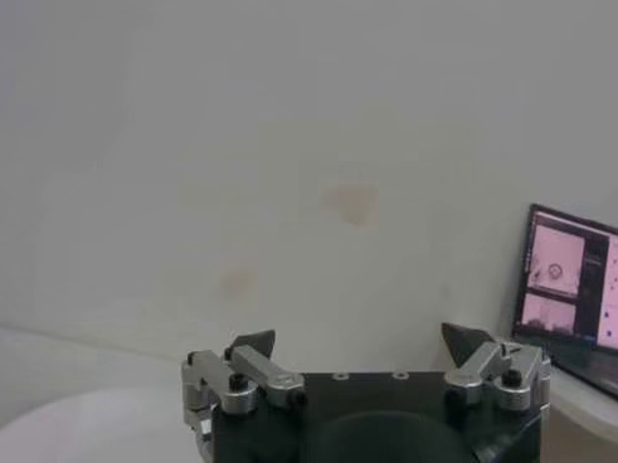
Query: Which one is closer up, point (198, 244) or point (100, 400)? Reply in plain English.
Result: Point (100, 400), I think.
